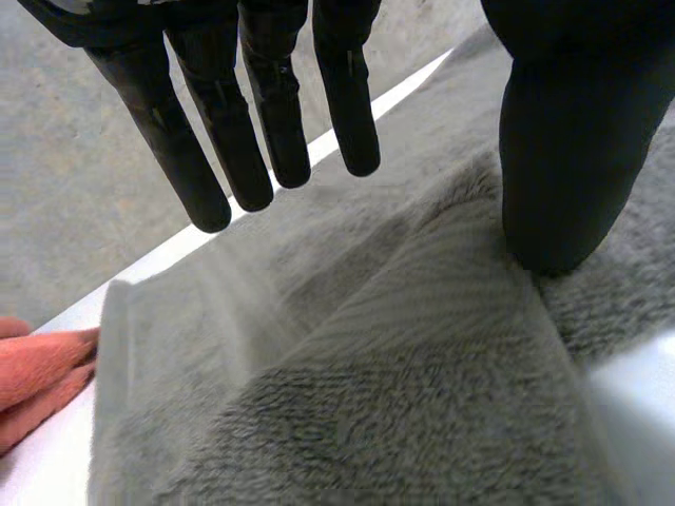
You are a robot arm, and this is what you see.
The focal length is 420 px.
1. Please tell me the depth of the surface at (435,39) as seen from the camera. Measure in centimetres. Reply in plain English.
The picture puts the surface at (435,39) at a depth of 61.0 cm.
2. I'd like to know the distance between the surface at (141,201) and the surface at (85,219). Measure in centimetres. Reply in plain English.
A string stretched from the surface at (141,201) to the surface at (85,219) would measure 6.9 cm.
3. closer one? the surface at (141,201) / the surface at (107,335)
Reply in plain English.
Of the surface at (141,201) and the surface at (107,335), nearest the camera position is the surface at (107,335).
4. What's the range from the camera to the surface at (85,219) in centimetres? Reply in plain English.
The range from the camera to the surface at (85,219) is 51.4 cm.
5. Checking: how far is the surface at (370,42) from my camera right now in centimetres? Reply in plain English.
Looking through the camera, the surface at (370,42) is about 57.8 cm away.
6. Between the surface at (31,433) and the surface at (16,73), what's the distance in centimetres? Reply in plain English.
Going straight from the surface at (31,433) to the surface at (16,73) covers 41.4 cm.
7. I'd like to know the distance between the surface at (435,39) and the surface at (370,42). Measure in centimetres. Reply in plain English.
The surface at (435,39) and the surface at (370,42) are 10.5 cm apart.
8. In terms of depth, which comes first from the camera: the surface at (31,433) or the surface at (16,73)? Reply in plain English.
Between the surface at (31,433) and the surface at (16,73), the lens is nearest to the surface at (31,433).
